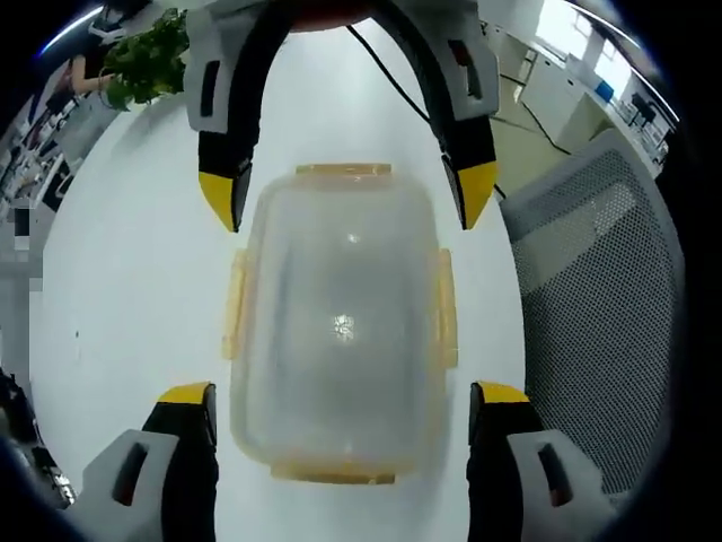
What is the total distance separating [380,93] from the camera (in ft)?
0.948

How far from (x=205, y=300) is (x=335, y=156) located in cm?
19.7

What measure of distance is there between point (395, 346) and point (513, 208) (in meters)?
0.194

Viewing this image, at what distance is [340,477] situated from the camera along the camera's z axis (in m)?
0.136

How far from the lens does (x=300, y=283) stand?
0.191 meters

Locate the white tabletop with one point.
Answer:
(135,271)

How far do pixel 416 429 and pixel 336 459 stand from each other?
0.065 metres

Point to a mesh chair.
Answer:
(598, 305)

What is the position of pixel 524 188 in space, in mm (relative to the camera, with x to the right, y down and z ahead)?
(183, -92, 198)

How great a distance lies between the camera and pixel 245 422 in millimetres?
150

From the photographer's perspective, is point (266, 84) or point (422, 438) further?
point (266, 84)

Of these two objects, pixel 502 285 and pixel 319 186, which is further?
pixel 319 186

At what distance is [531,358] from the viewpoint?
0.192 meters

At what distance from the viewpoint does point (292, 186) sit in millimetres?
224

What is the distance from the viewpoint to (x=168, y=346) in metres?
0.170

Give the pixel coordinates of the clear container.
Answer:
(339, 329)

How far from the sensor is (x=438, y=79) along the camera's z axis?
2.48 inches

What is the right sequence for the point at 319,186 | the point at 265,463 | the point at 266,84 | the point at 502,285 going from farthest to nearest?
1. the point at 266,84
2. the point at 319,186
3. the point at 502,285
4. the point at 265,463

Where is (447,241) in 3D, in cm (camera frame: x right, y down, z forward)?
(8.4, -2.9, 20.3)

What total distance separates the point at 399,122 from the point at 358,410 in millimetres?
318
